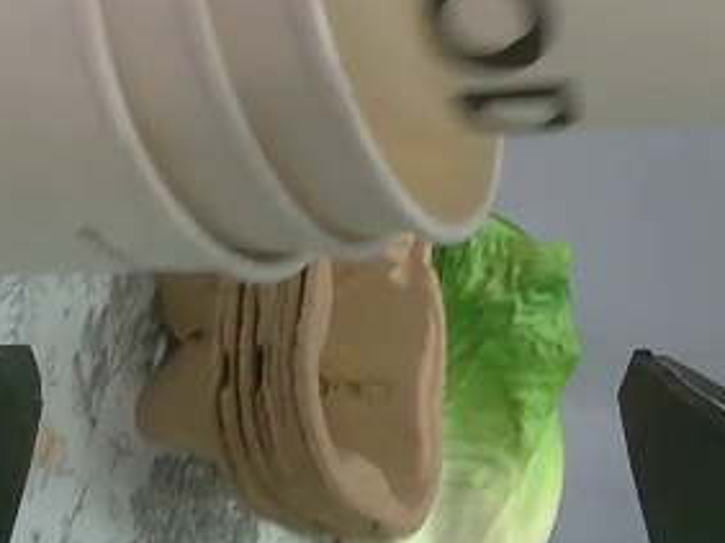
Query: Does pixel (60, 348) fall at a range of less than 50 centimeters from the camera? Return a boolean.
Result: true
Query: What is the depth value of pixel (466, 302)?
Result: approx. 40.2 centimeters
Query: Guess how far pixel (14, 202) is from the lens.
Result: approx. 16.9 centimeters
